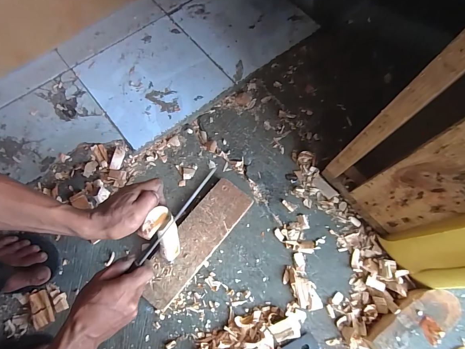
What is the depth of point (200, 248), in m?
0.552
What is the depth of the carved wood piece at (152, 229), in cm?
46.5
